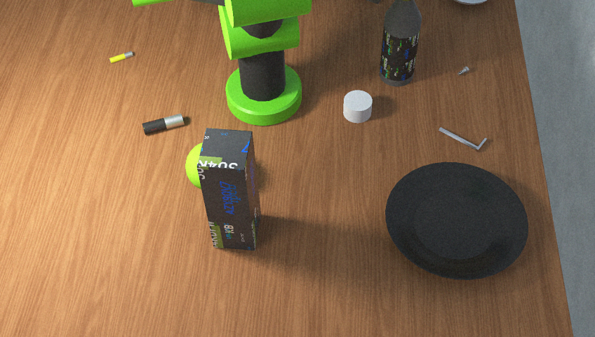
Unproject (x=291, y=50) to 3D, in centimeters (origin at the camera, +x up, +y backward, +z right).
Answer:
(22.7, -140.4, -1.1)

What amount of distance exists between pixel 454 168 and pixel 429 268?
19.6cm

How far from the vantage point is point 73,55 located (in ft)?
4.616

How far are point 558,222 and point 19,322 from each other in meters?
1.169

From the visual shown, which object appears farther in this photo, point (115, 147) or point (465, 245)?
point (115, 147)

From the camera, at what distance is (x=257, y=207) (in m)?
1.126

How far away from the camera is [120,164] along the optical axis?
1.241m

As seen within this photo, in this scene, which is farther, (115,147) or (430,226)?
(115,147)

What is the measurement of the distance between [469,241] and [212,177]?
0.417m

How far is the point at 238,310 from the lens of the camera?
1.070m

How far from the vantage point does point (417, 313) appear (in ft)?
3.482

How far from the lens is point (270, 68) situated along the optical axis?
1218 millimetres

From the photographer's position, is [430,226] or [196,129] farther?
[196,129]

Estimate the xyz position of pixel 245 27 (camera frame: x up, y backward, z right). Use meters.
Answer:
(0.216, -1.117, -0.080)

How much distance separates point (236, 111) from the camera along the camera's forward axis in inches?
50.54

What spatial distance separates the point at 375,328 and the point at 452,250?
0.583 ft

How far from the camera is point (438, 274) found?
3.518 feet
